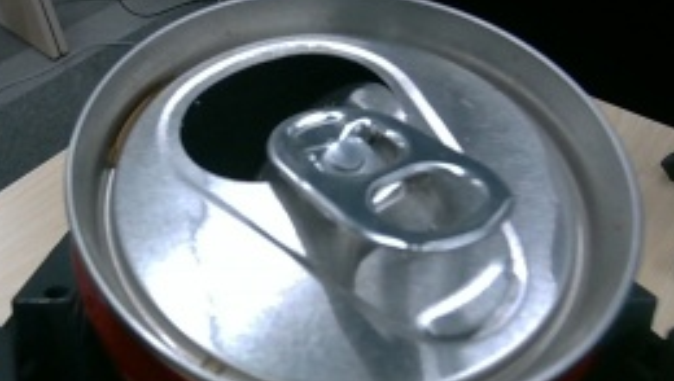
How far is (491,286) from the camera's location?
3.06 inches

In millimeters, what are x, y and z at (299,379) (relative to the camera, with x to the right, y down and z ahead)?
(-5, 22, 66)

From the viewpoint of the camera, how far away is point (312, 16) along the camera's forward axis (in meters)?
0.112

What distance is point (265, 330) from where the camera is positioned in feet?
0.229

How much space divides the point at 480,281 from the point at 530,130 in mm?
31

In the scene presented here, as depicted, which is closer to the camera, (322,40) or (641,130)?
(322,40)

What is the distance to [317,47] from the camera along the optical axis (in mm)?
105

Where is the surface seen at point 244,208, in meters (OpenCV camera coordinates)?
(-0.013, 0.003, 0.080)

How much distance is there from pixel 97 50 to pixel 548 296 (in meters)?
1.871

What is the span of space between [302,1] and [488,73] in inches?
1.47

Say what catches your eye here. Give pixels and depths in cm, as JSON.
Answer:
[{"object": "red can", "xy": [353, 265], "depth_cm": 7.5}]

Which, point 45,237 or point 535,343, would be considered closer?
point 535,343

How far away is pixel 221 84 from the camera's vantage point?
3.82 inches

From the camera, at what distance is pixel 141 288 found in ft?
0.231

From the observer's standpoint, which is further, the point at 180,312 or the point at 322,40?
the point at 322,40

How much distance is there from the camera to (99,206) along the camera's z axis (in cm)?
7.8

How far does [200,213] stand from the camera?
0.079 meters

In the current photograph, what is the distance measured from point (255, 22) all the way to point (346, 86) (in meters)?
0.022
